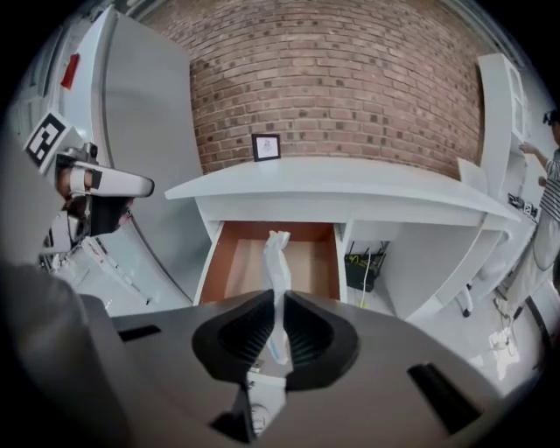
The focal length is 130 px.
Check: the spot at pixel <268, 217> nearer than 40 centimetres to camera? yes
What depth would a depth sensor at the camera report for the spot at pixel <236, 260>? In cm, please. about 37.5 centimetres
Estimate the extra distance from the camera to the spot at pixel <363, 247> compared with the spot at pixel <342, 261>. In cm, please. about 57.1 centimetres
How far back from the spot at pixel <171, 252> is the spot at pixel <396, 244> along the optical axis? In cm, please. about 18.1 centimetres
The spot at pixel <268, 217> to the spot at pixel <342, 261>, how far? In cm, please. about 17.5 centimetres
How far does the camera sit from the spot at pixel <383, 143>? In cm, please. about 56.6 centimetres
Please give distance of the spot at pixel <236, 260> from the spot at pixel <396, 244>. In cm, please. about 88.4 centimetres
